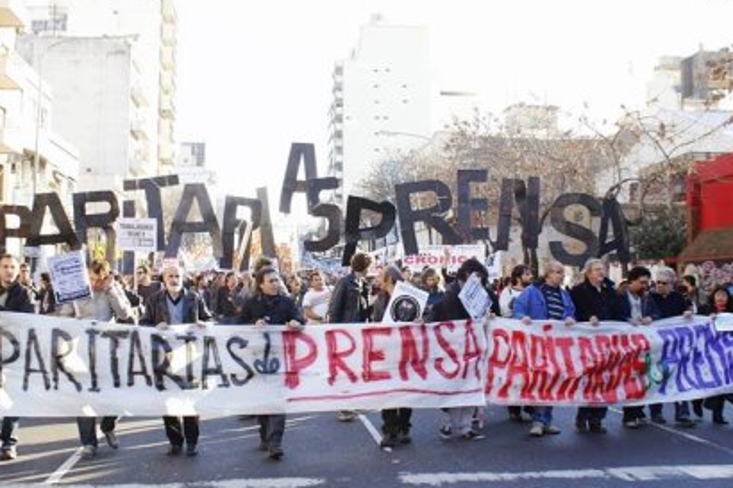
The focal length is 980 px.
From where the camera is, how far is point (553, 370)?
35.2 feet

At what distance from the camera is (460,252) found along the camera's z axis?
2172 centimetres

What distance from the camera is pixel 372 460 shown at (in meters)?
9.15

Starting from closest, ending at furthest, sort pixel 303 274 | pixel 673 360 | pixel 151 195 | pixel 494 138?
pixel 673 360 < pixel 151 195 < pixel 303 274 < pixel 494 138

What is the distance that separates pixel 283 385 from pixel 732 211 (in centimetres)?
2862

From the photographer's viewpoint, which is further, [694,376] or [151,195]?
[151,195]

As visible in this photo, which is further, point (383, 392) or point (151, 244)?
point (151, 244)

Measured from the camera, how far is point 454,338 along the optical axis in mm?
10478

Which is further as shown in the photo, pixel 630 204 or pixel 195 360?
pixel 630 204

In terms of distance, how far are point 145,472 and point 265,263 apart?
9.79 ft

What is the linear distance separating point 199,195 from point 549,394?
287 inches

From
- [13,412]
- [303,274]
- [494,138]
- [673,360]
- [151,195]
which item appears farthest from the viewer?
[494,138]

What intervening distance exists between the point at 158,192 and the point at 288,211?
2.27 m

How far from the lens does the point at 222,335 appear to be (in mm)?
9751

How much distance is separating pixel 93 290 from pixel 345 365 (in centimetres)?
272

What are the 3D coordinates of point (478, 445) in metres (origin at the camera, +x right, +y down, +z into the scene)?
(1.13, 2.04, 9.94)

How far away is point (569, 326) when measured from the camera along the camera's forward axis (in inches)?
431

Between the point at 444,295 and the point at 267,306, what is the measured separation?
211 centimetres

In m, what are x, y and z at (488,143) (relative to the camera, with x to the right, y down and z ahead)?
(5.24, -4.29, 42.04)

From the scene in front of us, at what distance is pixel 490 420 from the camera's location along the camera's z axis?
1201 centimetres

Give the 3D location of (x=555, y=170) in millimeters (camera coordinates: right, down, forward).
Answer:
(7507, -2921, 39205)

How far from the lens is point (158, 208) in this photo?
15959 millimetres

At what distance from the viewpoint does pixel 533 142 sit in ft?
135
